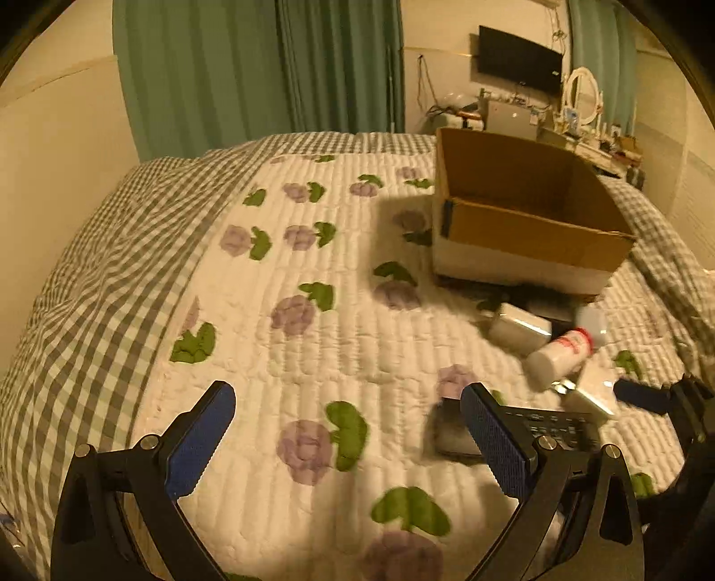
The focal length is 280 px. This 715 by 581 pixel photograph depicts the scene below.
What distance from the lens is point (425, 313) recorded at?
0.765 ft

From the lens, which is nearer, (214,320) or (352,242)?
(214,320)

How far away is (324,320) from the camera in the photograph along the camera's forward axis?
0.22 meters

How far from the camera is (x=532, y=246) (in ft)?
0.64

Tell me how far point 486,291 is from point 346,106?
2165 mm

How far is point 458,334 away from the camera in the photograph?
0.22 meters

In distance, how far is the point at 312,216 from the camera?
1.106ft

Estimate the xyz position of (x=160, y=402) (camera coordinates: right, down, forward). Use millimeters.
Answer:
(-122, 63, 141)

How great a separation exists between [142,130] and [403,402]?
44.11 inches

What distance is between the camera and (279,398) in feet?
0.60

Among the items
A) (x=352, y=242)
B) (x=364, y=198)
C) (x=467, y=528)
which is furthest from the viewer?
(x=364, y=198)

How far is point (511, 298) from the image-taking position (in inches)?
9.22

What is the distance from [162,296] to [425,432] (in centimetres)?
21.6

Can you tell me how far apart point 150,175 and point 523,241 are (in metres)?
0.84

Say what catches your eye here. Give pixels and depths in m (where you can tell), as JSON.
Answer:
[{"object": "wall TV", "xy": [518, 58]}, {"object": "white block", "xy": [518, 328], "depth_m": 0.201}, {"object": "brown cardboard box", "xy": [527, 233], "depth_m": 0.187}, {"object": "grey checked bedspread", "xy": [102, 250]}, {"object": "black remote", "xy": [554, 424], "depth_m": 0.141}, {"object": "flat pale packet", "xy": [590, 393]}]

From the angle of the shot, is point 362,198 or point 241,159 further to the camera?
point 241,159

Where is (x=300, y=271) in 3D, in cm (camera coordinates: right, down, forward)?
(-4.7, -3.5, 27.3)

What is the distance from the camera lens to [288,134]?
57.8 cm
